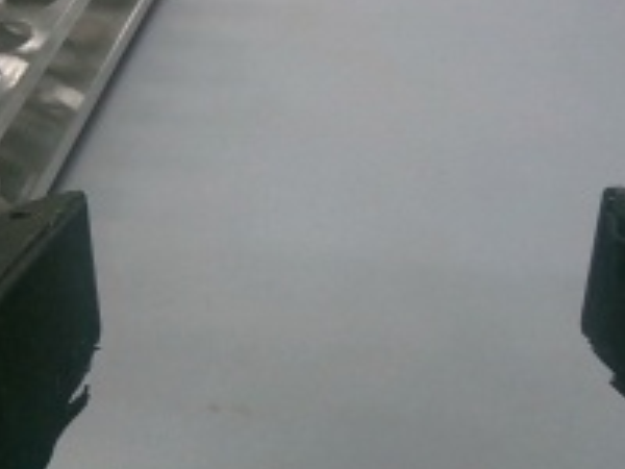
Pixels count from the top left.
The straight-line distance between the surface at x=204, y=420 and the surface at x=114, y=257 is 6.3 centimetres.
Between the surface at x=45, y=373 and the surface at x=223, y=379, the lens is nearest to the surface at x=45, y=373.
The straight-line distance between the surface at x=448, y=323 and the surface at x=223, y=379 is 6.3 centimetres.
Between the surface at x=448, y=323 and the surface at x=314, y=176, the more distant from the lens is the surface at x=314, y=176.
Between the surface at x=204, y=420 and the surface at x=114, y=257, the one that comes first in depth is the surface at x=204, y=420.
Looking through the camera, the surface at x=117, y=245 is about 21.0 centimetres away.
